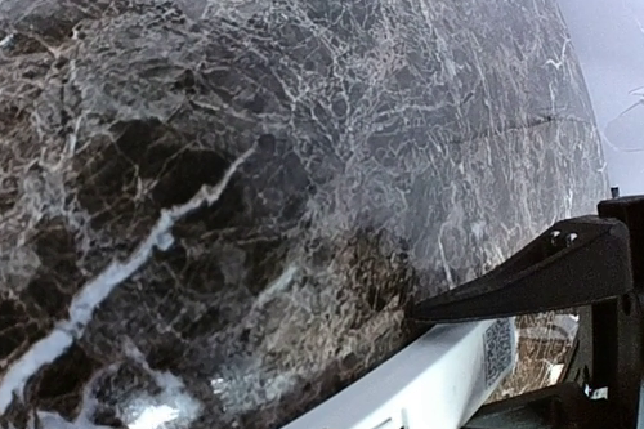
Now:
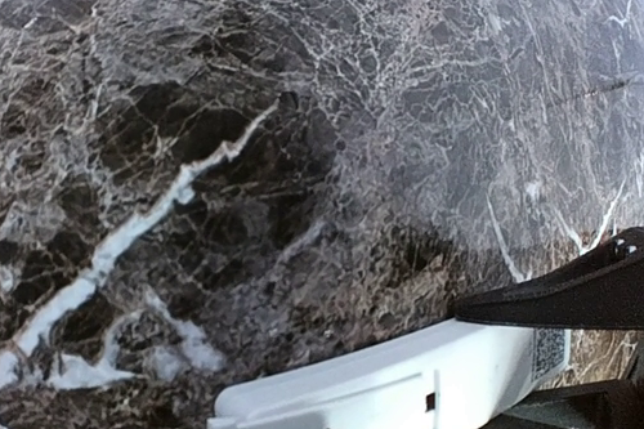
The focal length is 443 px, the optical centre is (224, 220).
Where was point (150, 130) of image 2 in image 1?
[130, 171]
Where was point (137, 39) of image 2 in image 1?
[119, 69]
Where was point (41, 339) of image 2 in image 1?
[15, 396]
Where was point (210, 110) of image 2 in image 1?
[191, 151]
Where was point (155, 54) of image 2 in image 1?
[137, 87]
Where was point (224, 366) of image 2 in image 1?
[202, 414]
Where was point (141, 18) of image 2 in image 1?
[124, 46]
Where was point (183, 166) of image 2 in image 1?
[163, 211]
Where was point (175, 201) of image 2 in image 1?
[155, 247]
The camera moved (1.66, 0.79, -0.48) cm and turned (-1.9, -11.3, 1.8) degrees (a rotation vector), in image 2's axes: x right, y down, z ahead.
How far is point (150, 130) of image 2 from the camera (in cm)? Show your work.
Match in image 1: (130, 171)
Lens distortion: small
With the camera's turn undone = (130, 171) rotated by (1.9, 11.3, -1.8) degrees = (217, 159)
Disparity in x = 217 − 150 = 67 px
Pixels from centre = 217 − 224 = -7 px
Depth = (focal length × move right − pixels from centre × move ahead) / disparity = (443 × 1.66 − (-7) × (-0.48)) / 67 = (735.38 − 3.36) / 67 = 732.02 / 67 = 10.9 cm
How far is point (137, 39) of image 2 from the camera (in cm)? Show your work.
Match in image 1: (119, 69)
Lens distortion: too large to triangulate
Estimated depth ≈ 11.0 cm
